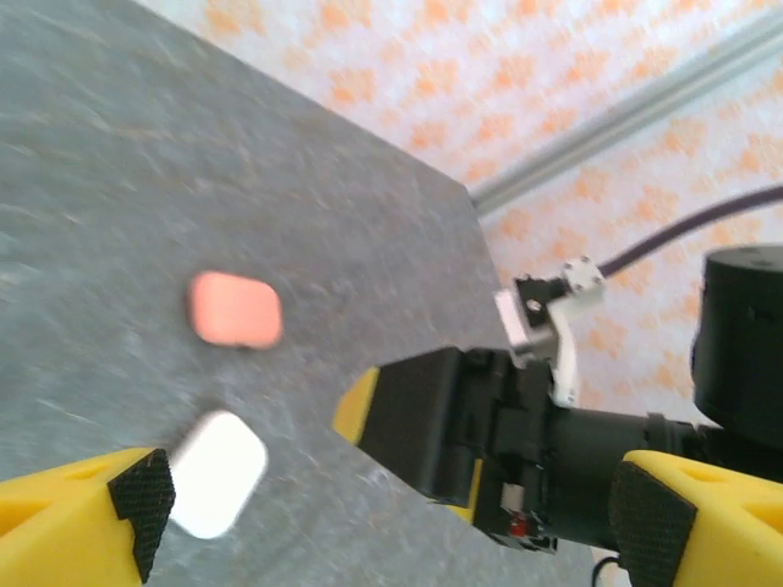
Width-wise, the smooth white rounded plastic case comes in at 45 mm.
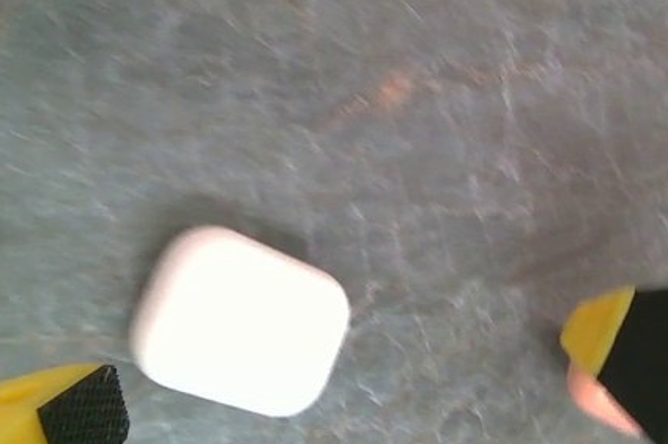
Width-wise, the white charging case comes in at 59 mm.
